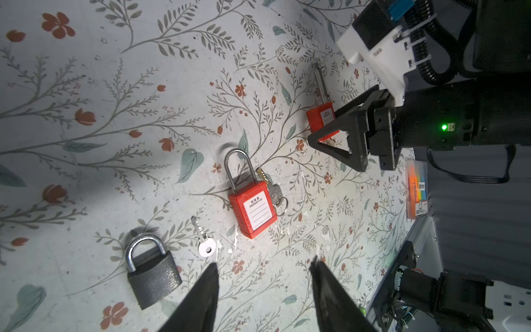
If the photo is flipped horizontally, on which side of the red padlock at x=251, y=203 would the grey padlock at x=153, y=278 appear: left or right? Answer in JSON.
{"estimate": "right"}

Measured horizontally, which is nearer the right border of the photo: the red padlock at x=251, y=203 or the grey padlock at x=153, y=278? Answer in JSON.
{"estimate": "the red padlock"}

